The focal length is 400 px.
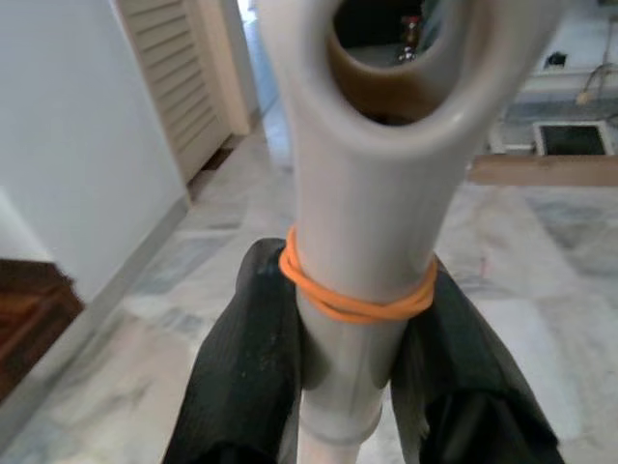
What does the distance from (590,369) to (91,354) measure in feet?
3.75

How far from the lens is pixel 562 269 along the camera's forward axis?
1.02 m

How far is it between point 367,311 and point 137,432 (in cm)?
93.7

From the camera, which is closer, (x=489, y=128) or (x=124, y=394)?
(x=489, y=128)

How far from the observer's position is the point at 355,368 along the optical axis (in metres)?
0.07

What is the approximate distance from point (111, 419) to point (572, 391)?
962 mm

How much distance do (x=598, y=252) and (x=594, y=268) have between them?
0.07 m

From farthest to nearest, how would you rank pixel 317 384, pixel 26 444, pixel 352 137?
pixel 26 444
pixel 317 384
pixel 352 137

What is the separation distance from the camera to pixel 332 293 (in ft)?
0.20

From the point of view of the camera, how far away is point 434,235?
6.1 cm

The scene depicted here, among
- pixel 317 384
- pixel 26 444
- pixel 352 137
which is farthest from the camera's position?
pixel 26 444

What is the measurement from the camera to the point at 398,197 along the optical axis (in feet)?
0.20

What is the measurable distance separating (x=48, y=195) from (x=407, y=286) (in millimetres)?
1052

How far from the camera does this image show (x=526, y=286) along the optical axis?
98.3 centimetres

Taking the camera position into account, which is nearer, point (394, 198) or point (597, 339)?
point (394, 198)

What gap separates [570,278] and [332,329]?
1128 mm

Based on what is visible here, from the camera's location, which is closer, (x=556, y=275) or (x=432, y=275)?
(x=432, y=275)

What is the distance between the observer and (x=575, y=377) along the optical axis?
2.661ft

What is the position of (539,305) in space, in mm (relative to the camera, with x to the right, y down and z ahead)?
(538, 181, 936)

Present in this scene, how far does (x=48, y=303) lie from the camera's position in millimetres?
904

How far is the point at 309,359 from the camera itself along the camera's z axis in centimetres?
7.4

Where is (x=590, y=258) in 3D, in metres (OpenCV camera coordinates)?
(0.727, 0.075, 1.032)

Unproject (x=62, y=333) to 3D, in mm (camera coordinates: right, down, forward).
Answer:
(-595, 247, 933)
